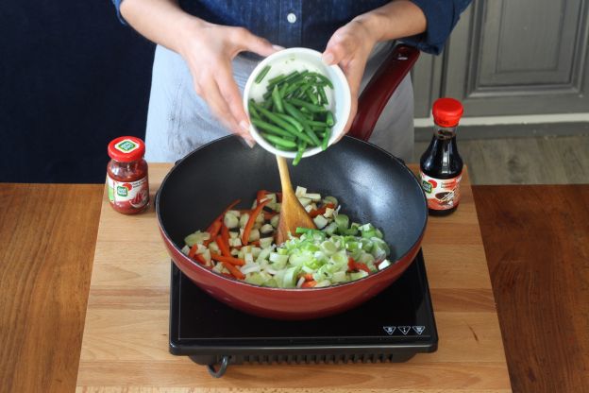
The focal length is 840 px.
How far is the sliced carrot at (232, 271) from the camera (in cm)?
135.4
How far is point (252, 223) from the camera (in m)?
1.461
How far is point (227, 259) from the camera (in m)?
1.378
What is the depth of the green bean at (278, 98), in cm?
128.0
